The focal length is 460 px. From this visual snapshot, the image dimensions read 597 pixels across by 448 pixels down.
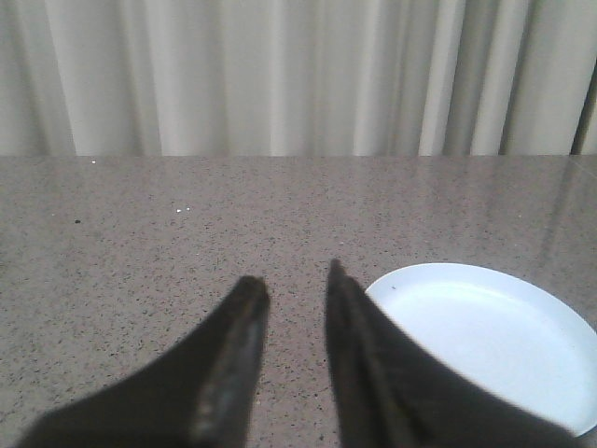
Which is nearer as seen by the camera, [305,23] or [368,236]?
[368,236]

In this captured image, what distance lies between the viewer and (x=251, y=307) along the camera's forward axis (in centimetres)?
10.0

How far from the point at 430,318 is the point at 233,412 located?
34.1cm

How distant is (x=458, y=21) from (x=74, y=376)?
0.626m

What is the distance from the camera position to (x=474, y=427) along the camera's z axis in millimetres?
62

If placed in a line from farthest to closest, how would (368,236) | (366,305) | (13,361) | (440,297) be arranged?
(368,236) → (440,297) → (13,361) → (366,305)

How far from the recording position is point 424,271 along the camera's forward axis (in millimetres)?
429

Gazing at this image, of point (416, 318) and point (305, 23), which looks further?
point (305, 23)

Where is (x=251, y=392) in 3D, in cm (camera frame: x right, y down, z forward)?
(-1.0, 4.1, 10.0)

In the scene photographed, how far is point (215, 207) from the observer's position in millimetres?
574

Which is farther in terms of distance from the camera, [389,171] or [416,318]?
[389,171]

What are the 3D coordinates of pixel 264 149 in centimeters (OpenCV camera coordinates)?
(-5.7, -8.7, 73.9)

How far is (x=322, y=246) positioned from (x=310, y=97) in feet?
0.992

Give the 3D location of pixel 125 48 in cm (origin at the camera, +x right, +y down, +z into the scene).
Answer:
(-25.9, -23.1, 68.7)

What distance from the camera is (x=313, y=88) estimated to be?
70.6 centimetres

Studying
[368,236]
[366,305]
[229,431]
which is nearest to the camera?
[229,431]

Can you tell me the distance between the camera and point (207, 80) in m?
0.693

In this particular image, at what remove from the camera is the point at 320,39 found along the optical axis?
67.8cm

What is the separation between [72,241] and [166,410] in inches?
19.67

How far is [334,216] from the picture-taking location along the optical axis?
55.4cm

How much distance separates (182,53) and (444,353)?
0.532m

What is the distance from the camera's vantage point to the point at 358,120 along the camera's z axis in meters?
0.713

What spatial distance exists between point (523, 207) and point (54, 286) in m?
0.532
